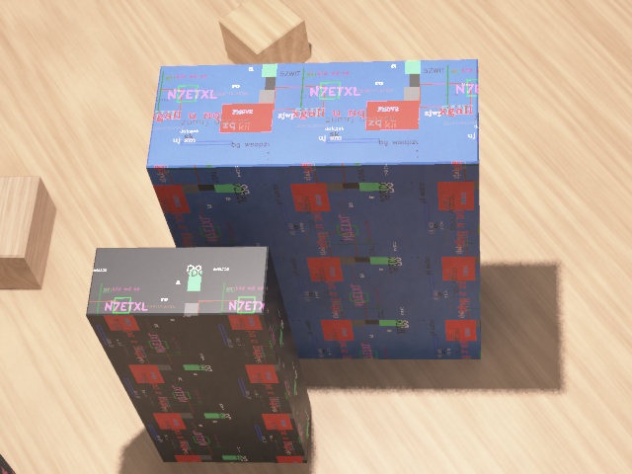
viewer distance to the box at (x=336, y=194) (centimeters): 65.6
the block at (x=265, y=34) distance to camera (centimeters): 89.2
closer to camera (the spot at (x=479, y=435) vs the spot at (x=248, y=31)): spot at (x=479, y=435)
